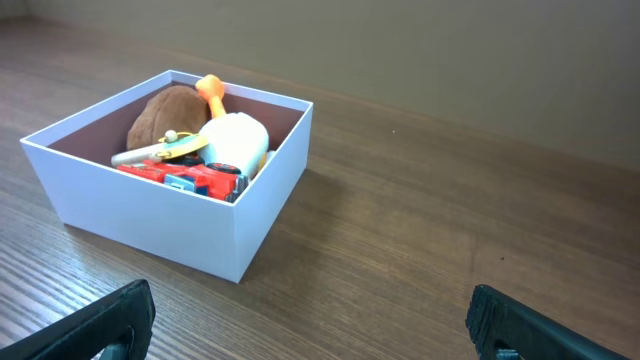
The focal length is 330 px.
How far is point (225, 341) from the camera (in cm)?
23.7
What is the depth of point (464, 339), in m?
0.260
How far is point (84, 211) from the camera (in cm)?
27.9
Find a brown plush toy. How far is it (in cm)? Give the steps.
Pixel: (176, 110)
Edges: (134, 122), (206, 103)
Apparent size = √((206 - 134)² + (122 - 103)²) = 74 px
True size ≈ 7.4 cm
Distance from the camera = focal length · true size / apparent size = 330 · 7.4 / 74 = 33.0 cm
